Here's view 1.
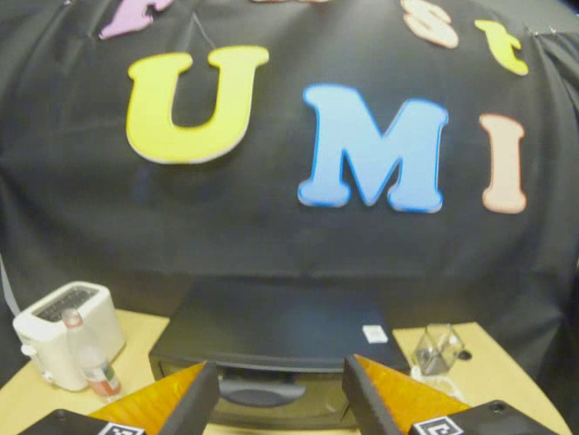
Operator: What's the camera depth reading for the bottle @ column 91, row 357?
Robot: 0.318 m.
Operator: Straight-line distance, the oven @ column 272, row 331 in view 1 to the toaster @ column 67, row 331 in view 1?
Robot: 0.358 m.
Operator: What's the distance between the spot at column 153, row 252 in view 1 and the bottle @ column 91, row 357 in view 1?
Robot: 0.377 m.
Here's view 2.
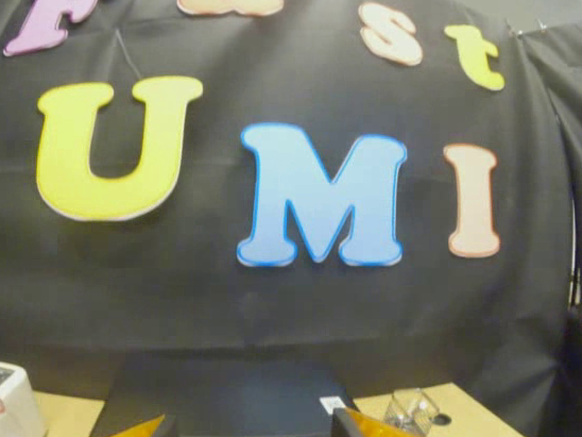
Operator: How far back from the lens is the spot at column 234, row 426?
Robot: 0.335 m.
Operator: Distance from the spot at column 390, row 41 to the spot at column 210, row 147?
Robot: 0.569 m.
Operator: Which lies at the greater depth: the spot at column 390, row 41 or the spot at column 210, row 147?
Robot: The spot at column 390, row 41.
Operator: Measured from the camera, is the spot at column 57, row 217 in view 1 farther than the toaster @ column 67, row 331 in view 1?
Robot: Yes.
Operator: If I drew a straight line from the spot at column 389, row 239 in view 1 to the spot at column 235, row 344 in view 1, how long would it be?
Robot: 0.485 m.
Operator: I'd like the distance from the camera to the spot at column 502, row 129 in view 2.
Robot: 0.824 m.
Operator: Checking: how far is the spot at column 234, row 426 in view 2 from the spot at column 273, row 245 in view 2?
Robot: 0.407 m.
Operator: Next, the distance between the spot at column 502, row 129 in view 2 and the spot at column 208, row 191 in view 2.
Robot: 0.839 m.
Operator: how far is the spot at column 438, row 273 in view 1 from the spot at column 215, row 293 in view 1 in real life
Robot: 0.593 m.
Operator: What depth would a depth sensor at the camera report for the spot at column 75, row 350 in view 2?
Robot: 0.564 m.
